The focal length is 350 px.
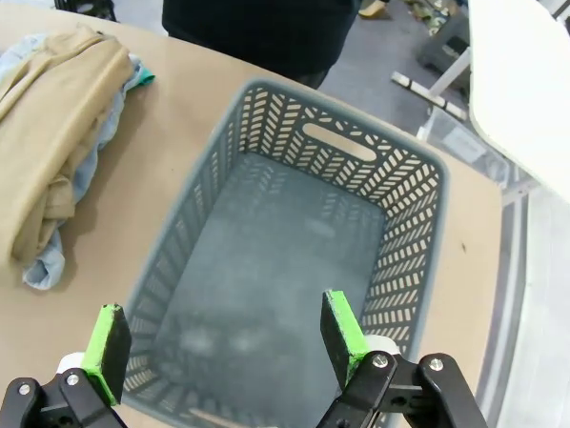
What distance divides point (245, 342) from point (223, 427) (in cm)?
11.8

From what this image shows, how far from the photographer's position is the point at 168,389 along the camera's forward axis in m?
0.272

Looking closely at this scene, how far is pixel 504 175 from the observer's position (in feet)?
5.131

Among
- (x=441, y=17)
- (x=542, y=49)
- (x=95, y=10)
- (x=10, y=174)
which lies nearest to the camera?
(x=10, y=174)

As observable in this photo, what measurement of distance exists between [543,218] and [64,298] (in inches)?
74.03

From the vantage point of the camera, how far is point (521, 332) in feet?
4.167

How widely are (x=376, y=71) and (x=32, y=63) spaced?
5.658 ft

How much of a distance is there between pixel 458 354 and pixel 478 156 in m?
1.528

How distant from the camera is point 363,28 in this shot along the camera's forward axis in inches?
71.35

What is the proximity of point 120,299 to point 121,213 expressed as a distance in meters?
0.097

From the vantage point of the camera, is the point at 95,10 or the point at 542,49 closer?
the point at 542,49

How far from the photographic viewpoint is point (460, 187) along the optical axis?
0.470 meters

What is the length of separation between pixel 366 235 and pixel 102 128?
1.056ft

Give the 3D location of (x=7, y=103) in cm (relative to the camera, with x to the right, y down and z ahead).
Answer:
(-26.5, -10.7, 24.0)

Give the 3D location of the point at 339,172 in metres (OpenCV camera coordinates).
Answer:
(0.063, -0.048, 0.393)

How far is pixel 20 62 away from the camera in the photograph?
0.281 m

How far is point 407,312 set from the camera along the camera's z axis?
27.9cm

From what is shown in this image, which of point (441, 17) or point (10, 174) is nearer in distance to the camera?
point (10, 174)

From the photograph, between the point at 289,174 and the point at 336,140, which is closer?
the point at 336,140

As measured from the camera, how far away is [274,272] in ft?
1.215

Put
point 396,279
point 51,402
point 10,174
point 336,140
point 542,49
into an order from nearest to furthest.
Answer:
1. point 51,402
2. point 10,174
3. point 396,279
4. point 336,140
5. point 542,49

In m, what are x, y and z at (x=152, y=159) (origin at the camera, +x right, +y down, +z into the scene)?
(-0.158, -0.065, 0.392)

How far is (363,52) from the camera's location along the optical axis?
1.726m
